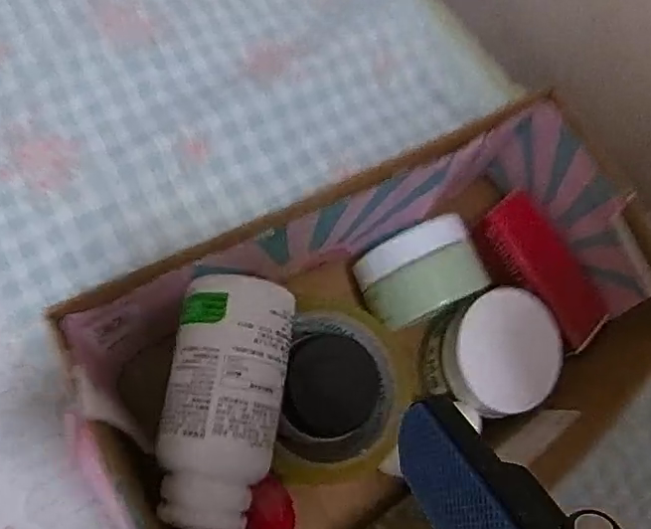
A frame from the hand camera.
**How far does the camera sit from the green jar at (423,269)? Report lengths in mm.**
321mm

**Estimate the real-world distance between the white-lidded jar at (507,350) and the red block at (542,262). Report lengths in mm.**
70mm

**How far is the tape roll at (343,399) away from pixel (306,96)? Report lengths in mm.**
211mm

**What's the range from the camera to the red block at (542,262)? Report lengths in mm.**
367mm

**Figure out whether the red cap at (259,525) or the white-lidded jar at (507,350) is nearer the camera.**
the red cap

**What's the depth to pixel (581,105)? Report lengths in mm.**
610mm

